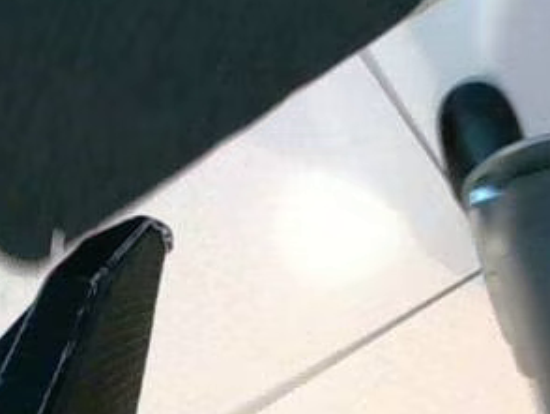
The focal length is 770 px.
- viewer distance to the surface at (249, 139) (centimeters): 65.3
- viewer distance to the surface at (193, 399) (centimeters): 71.2
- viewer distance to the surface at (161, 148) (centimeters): 67.0
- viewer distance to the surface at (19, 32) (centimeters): 67.7
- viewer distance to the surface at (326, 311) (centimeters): 67.1
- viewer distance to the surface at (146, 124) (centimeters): 66.9
